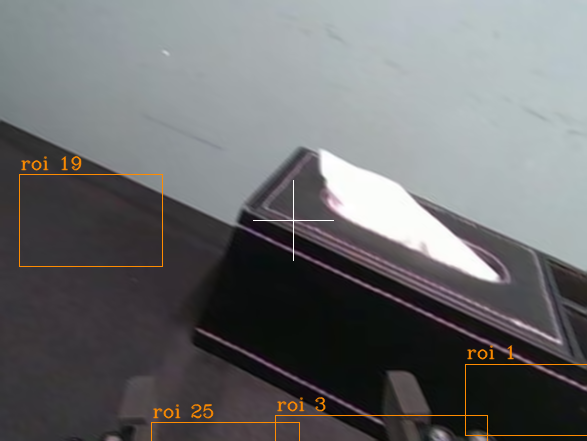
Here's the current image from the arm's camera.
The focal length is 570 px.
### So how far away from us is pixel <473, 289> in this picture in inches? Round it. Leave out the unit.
12

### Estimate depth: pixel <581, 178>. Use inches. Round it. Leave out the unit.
25

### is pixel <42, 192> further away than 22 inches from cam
no

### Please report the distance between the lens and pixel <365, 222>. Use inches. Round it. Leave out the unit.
12

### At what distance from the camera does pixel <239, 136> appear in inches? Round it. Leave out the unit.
28

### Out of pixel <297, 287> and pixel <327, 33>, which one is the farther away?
pixel <327, 33>

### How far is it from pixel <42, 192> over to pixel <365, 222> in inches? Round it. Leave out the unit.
10

